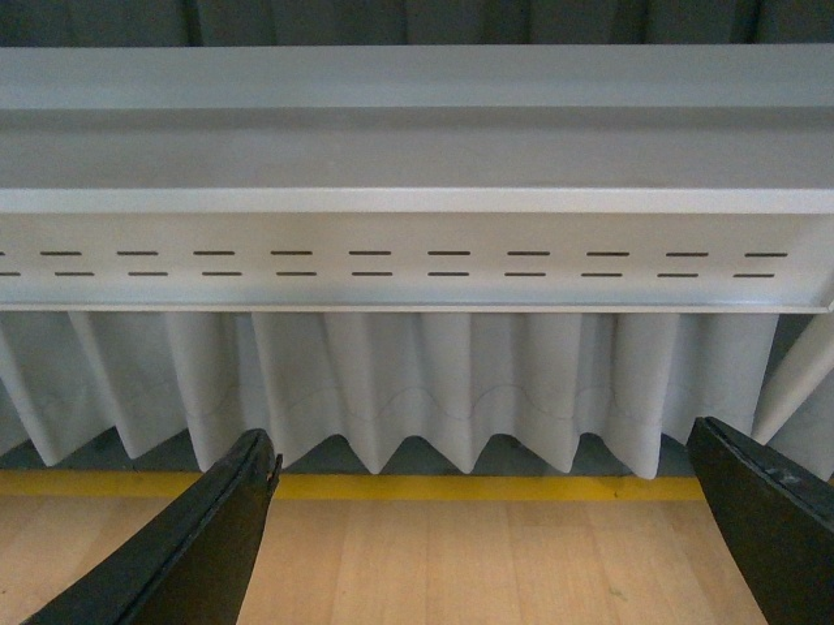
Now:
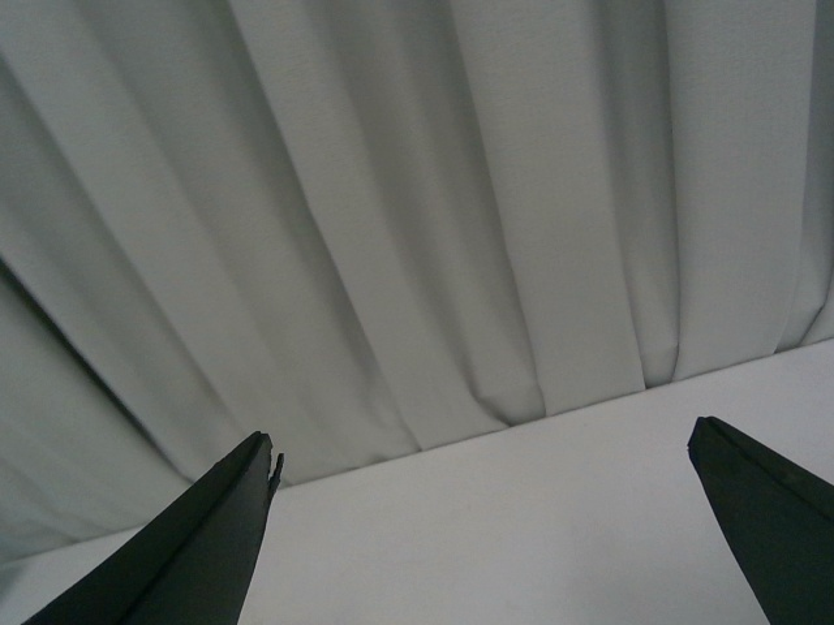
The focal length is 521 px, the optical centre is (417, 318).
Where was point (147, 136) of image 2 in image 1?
out of view
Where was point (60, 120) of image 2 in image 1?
out of view
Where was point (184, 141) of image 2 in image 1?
out of view
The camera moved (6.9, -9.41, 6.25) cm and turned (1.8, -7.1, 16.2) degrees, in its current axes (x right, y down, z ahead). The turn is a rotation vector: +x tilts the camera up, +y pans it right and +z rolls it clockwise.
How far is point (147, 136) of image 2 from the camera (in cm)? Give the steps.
Same point in image 1: out of view, so can't triangulate
Depth by eye ~ 31.8 cm
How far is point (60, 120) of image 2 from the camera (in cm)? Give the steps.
Same point in image 1: out of view, so can't triangulate
Depth by eye ~ 30.8 cm
